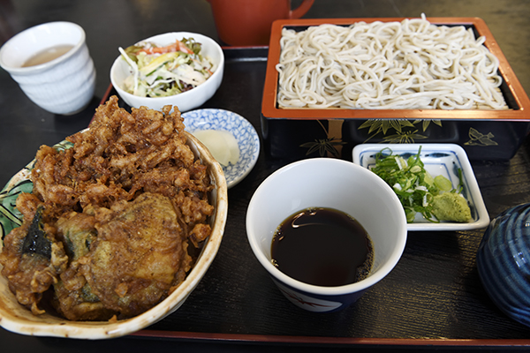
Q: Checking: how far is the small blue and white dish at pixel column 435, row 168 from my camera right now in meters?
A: Roughly 0.262 m.
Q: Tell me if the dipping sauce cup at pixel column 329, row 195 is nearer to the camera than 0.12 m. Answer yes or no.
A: No
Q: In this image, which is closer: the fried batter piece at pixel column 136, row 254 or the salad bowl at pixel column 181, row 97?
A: The fried batter piece is nearer.
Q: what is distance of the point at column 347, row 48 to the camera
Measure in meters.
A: Maybe 0.316 m.
